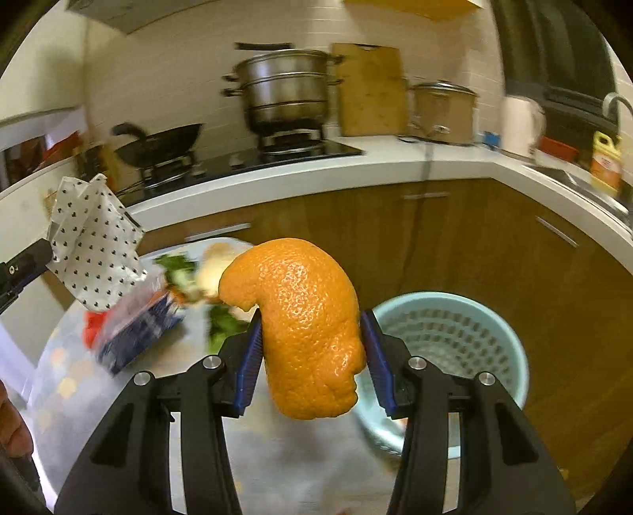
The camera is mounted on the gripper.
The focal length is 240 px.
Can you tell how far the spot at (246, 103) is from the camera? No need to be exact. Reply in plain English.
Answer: The distance between the lens and the spot at (246, 103) is 59 cm.
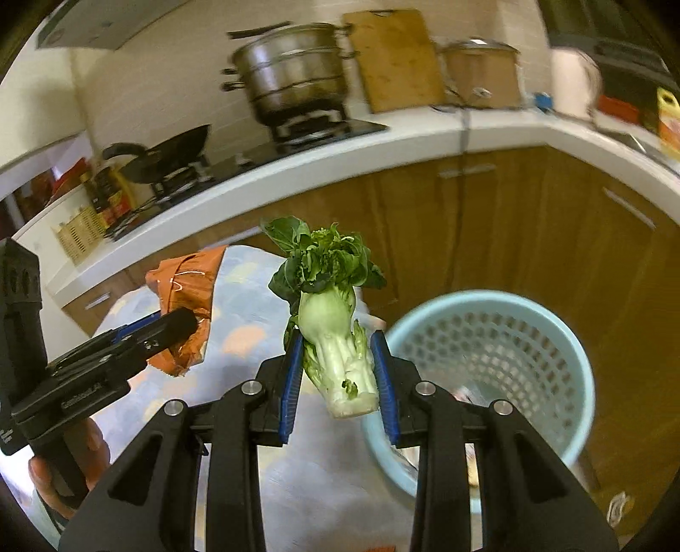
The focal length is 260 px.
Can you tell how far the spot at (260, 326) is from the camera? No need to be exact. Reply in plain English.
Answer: The distance between the lens and the spot at (260, 326) is 29 cm.
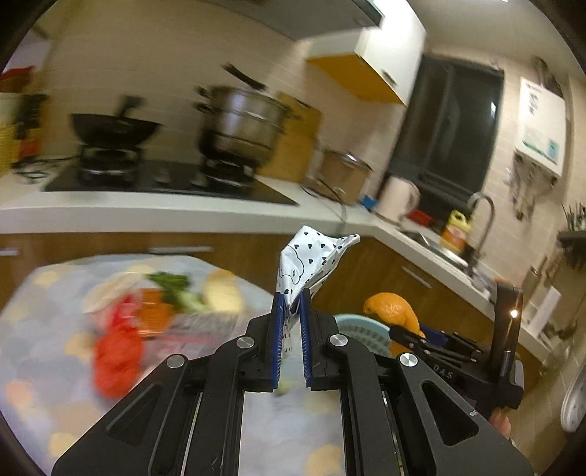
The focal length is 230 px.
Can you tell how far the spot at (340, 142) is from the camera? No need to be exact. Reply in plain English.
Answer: The distance between the lens and the spot at (340, 142) is 133 cm.
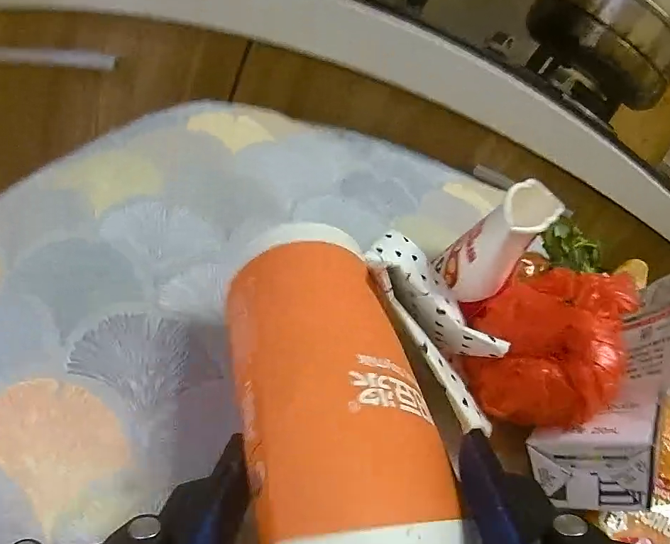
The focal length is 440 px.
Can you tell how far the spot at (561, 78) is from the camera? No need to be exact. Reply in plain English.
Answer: The distance between the lens and the spot at (561, 78) is 46 cm.
